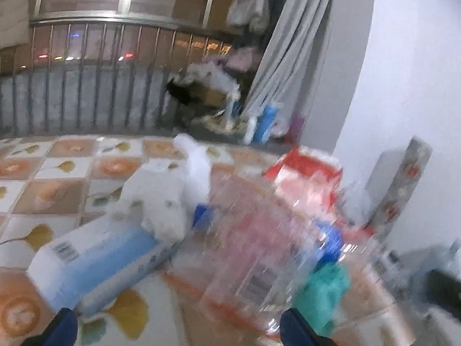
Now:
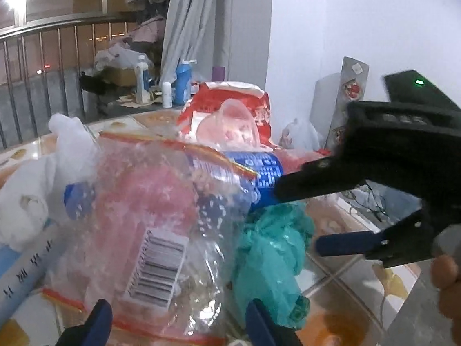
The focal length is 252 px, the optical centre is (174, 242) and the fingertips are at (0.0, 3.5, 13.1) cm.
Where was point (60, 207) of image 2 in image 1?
[190, 218]
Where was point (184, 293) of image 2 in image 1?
[271, 304]
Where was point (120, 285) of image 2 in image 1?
[233, 287]
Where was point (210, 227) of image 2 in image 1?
[294, 267]
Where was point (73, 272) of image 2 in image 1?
[197, 269]
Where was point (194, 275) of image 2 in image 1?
[279, 294]
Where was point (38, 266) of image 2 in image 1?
[162, 255]
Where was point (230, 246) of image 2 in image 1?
[301, 283]
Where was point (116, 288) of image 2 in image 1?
[230, 288]
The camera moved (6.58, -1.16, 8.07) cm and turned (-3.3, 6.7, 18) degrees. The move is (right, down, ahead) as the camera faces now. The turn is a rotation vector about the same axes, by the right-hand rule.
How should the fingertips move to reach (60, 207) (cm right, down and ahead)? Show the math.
Match in image 1: (190, 218)
Lens distortion: too large to triangulate
Estimated depth ≈ 18.6 cm
Right of the camera ≈ -9.2 cm
Down from the camera ≈ -2.8 cm
From the fingertips = (right, down, depth) - fingertips = (-9.2, -2.8, 18.6) - (0.0, 3.5, 13.1) = (-9.2, -6.3, 5.5) cm
Between the fingers? no
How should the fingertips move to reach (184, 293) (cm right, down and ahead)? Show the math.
Match in image 1: (271, 304)
Lens distortion: too large to triangulate
Estimated depth ≈ 13.8 cm
Right of the camera = (x - centre x) · depth / focal length = (184 - 174) · 13.8 / 252 = 0.5 cm
Down from the camera = (y - centre y) · depth / focal length = (293 - 242) · 13.8 / 252 = 2.8 cm
From the fingertips = (right, down, depth) - fingertips = (0.5, 2.8, 13.8) - (0.0, 3.5, 13.1) = (0.5, -0.7, 0.7) cm
Between the fingers? maybe
